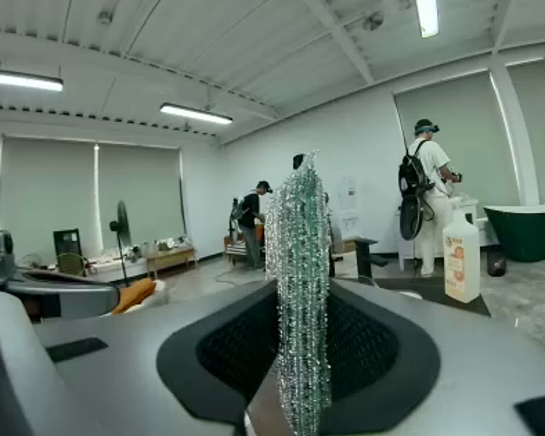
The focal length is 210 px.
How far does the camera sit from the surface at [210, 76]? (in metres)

2.34

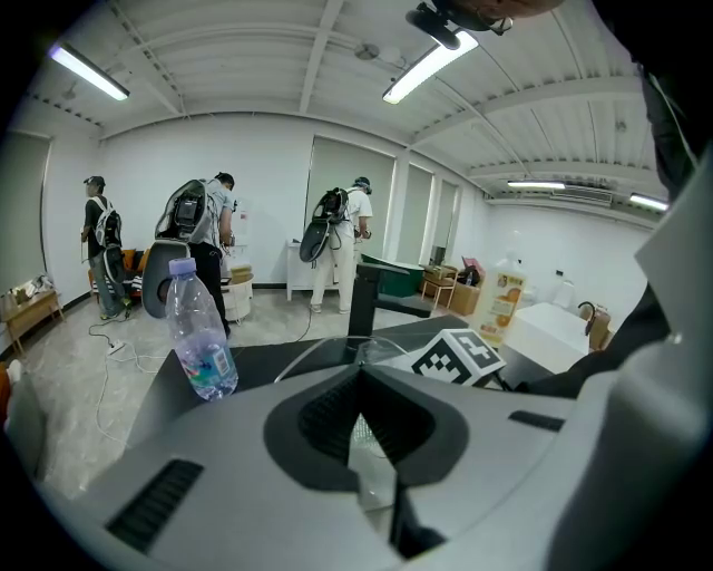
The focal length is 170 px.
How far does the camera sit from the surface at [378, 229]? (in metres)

3.08

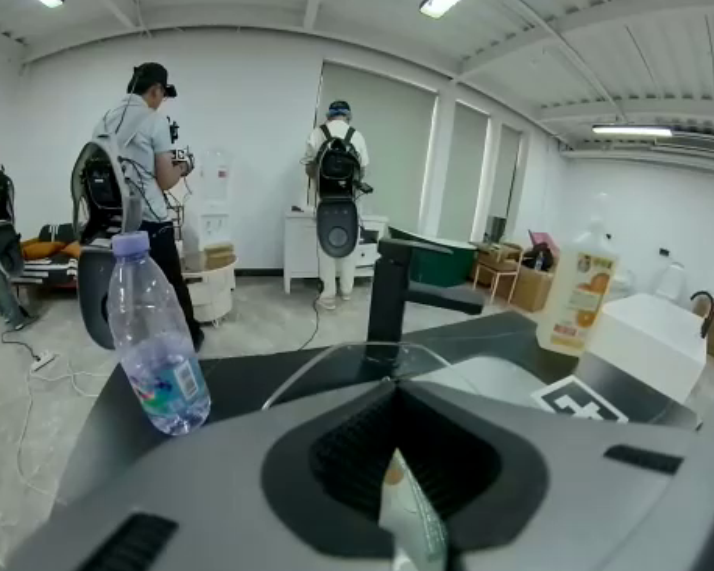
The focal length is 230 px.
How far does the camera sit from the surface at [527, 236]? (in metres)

3.55

